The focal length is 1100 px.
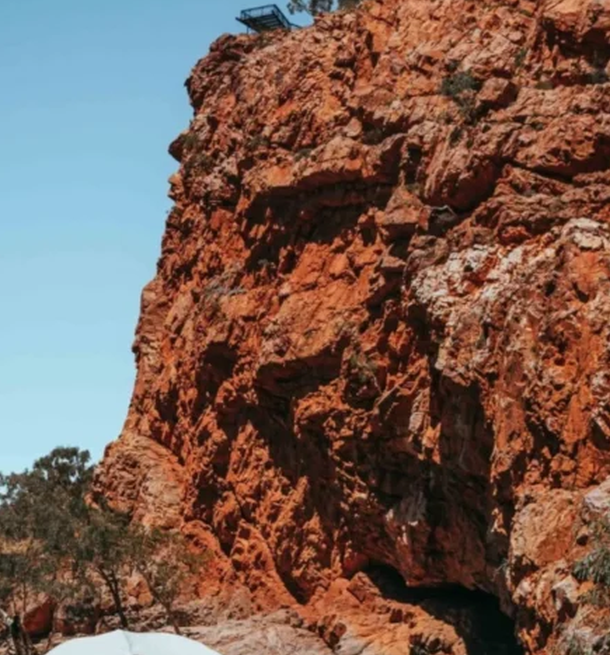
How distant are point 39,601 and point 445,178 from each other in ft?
106

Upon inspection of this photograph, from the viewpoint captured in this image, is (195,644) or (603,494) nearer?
(195,644)

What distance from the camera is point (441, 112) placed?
1764 inches

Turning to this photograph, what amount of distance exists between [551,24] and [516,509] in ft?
61.6

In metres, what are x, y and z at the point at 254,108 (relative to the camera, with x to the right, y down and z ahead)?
(-2.59, -11.21, 57.19)

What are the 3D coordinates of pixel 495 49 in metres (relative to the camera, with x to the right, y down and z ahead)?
(7.52, -10.92, 44.01)

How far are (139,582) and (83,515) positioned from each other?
4586mm

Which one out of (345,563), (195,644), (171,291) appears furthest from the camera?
(171,291)

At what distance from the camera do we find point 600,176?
37118 mm

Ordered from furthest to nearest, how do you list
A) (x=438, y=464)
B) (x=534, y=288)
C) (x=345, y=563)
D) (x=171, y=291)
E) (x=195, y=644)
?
(x=171, y=291) > (x=345, y=563) > (x=438, y=464) > (x=534, y=288) > (x=195, y=644)

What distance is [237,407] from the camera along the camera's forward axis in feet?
182

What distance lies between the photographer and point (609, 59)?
40.2m

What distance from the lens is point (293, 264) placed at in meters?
52.9

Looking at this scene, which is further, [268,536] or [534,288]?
[268,536]

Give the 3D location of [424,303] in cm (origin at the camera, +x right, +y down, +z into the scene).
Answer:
(439, -87, 4063)

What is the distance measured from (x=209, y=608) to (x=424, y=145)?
81.1ft

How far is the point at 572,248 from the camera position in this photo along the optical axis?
3448cm

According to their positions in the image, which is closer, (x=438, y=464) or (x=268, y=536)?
(x=438, y=464)

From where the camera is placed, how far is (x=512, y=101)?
41306mm

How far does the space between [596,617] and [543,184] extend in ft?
55.5

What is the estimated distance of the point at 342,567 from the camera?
49.6m

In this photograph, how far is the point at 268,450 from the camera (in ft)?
176

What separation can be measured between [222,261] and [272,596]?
58.6 ft
